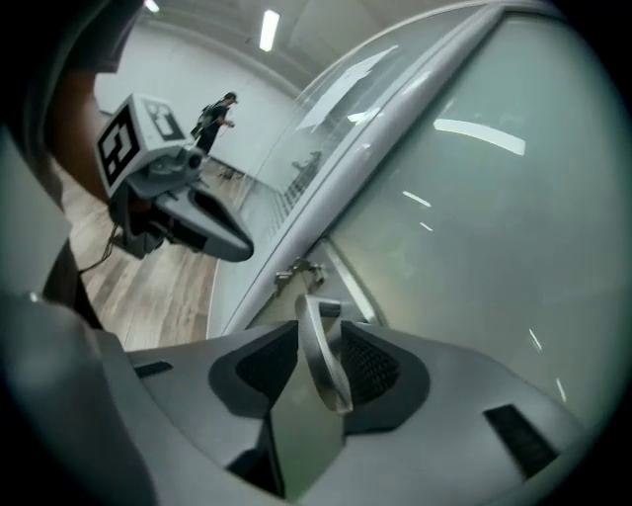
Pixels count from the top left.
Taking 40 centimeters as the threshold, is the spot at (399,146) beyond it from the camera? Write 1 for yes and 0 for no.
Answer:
0
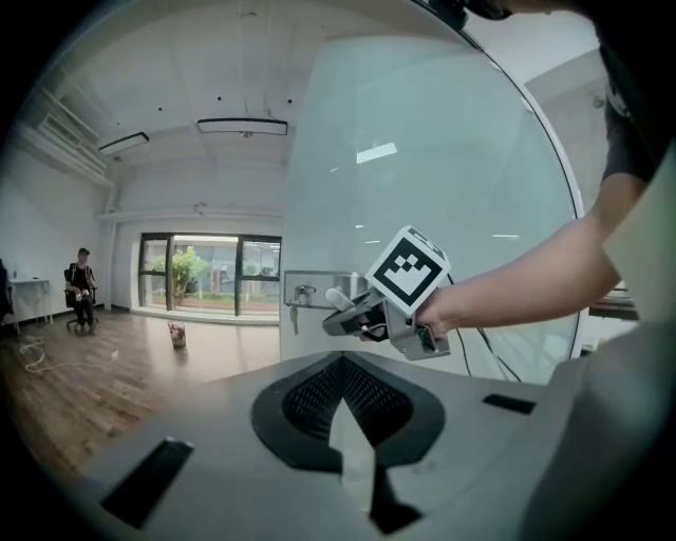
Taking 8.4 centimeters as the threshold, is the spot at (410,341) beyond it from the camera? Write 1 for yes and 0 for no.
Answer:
1
